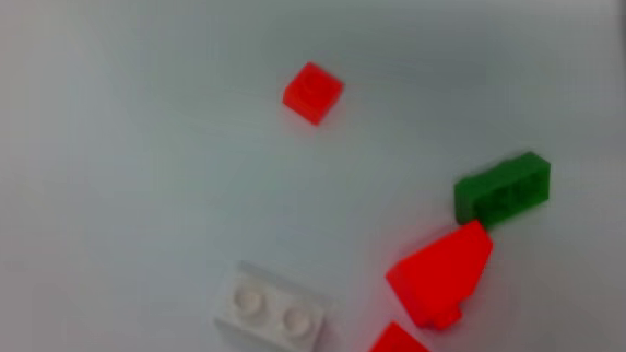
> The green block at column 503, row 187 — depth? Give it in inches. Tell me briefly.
The distance between the lens and the green block at column 503, row 187 is 8.6in.
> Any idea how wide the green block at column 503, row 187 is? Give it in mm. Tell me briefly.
The breadth of the green block at column 503, row 187 is about 18mm.
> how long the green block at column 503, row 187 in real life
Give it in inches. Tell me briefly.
Judging from the image, the green block at column 503, row 187 is about 1.3in long.
